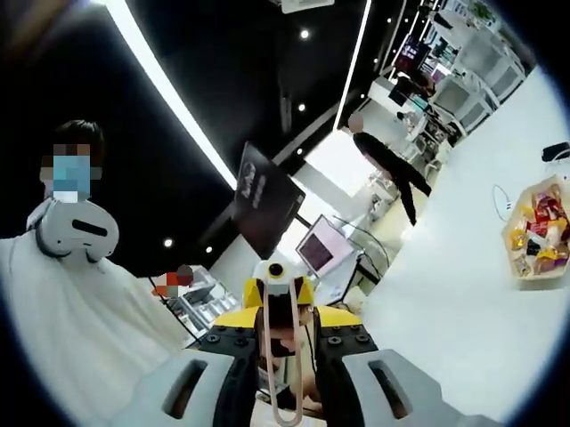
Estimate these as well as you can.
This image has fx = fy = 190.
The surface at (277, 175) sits 0.68 meters from the camera.
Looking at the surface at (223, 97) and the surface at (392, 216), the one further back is the surface at (392, 216).
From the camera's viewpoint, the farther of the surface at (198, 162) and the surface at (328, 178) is the surface at (328, 178).
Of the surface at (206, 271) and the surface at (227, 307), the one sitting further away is the surface at (206, 271).
